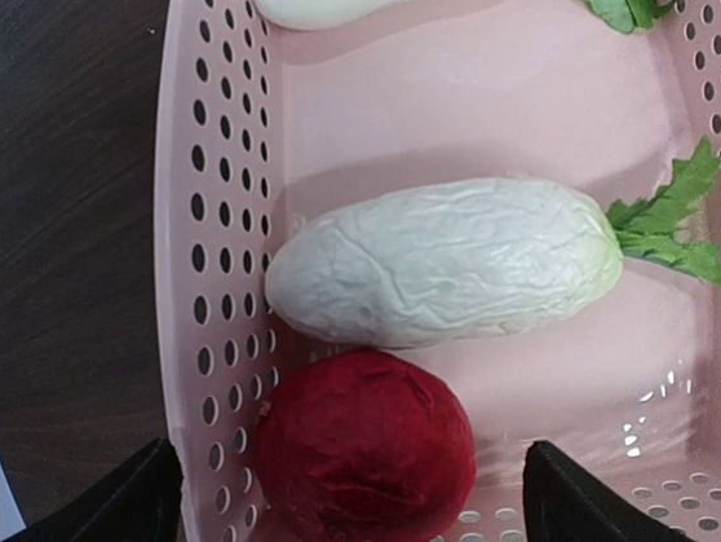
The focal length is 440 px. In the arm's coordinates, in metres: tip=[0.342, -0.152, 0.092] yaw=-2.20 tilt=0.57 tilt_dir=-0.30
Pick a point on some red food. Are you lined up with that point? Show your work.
Red food: at (365, 445)
Where the gripper would land: (360, 453)
Error right in the picture ≈ 0.000 m
Error up in the picture ≈ 0.001 m
Picture right, in the arm's axes = (cos(yaw), sin(yaw)) = (cos(-2.20), sin(-2.20)) = (-0.589, -0.808)
Picture up, in the arm's axes = (-sin(yaw), cos(yaw)) = (0.808, -0.589)
Move = error right × picture right + error up × picture up = 0.000 × (-0.589, -0.808) + 0.001 × (0.808, -0.589) = (0.001, -0.001) m
Target = tip + move = (0.342, -0.152) + (0.001, -0.001) = (0.343, -0.153) m
Length of the move = √(0.001² + (-0.001)²) = 0.001 m
Lined up (within 0.02 m)? 0.001 < 0.02, so yes
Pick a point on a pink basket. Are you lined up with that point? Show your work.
Pink basket: at (213, 246)
Where the gripper would land: (360, 453)
Error right in the picture ≈ -0.047 m
Error up in the picture ≈ 0.056 m
Picture right, in the arm's axes = (cos(yaw), sin(yaw)) = (cos(-2.20), sin(-2.20)) = (-0.589, -0.808)
Picture up, in the arm's axes = (-sin(yaw), cos(yaw)) = (0.808, -0.589)
Move = error right × picture right + error up × picture up = -0.047 × (-0.589, -0.808) + 0.056 × (0.808, -0.589) = (0.073, 0.005) m
Target = tip + move = (0.342, -0.152) + (0.073, 0.005) = (0.415, -0.147) m
Length of the move = √(0.073² + 0.005²) = 0.073 m
Lined up (within 0.02 m)? 0.073 ≥ 0.02, so no
